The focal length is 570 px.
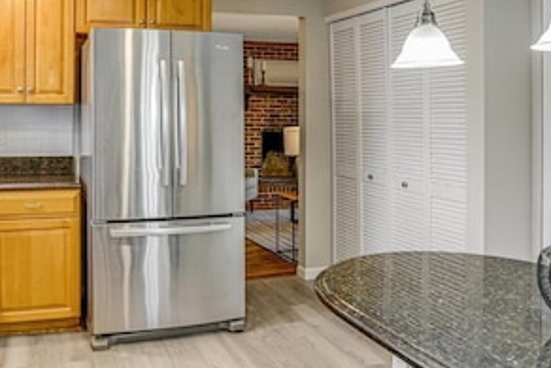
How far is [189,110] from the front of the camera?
10.9 feet

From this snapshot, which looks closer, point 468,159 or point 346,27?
point 468,159

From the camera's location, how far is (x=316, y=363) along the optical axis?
10.6 ft

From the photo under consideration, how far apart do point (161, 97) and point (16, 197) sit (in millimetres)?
1033

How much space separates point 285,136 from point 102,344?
190 inches

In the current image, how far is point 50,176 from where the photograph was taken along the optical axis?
3.76 m

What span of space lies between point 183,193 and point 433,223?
5.06 ft

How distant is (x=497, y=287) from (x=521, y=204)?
1967 mm

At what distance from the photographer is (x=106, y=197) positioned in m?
3.19

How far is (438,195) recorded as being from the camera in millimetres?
3634

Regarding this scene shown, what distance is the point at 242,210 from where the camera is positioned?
359 centimetres

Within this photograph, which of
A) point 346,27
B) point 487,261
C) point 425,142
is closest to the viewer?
point 487,261

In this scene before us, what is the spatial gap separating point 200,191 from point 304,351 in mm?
1070

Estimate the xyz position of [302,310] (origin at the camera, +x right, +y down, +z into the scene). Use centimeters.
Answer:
(16, 84, 404)

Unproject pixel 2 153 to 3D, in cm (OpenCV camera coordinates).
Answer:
(-188, -20, 371)

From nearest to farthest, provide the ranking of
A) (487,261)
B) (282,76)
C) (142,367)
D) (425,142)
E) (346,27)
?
(487,261) < (142,367) < (425,142) < (346,27) < (282,76)

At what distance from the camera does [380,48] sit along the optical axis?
158 inches

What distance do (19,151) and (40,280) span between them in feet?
3.23

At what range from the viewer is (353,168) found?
4.47m

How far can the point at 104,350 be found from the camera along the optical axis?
10.7 ft

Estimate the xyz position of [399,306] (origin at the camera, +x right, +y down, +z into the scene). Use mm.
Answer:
(263, 264, 1347)

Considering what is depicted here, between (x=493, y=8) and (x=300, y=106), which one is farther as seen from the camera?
(x=300, y=106)
